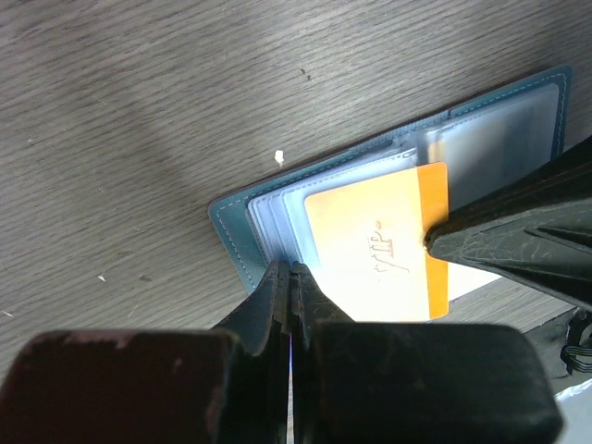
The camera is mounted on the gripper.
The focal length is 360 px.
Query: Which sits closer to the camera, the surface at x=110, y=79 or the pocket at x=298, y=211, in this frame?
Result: the surface at x=110, y=79
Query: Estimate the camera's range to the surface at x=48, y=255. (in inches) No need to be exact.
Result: 5 inches
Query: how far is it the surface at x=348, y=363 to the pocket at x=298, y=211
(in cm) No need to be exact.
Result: 11 centimeters
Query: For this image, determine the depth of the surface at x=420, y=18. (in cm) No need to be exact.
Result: 12 centimeters
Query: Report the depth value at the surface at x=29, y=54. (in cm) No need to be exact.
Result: 10 centimeters
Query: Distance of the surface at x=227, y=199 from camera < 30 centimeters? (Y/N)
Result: Y
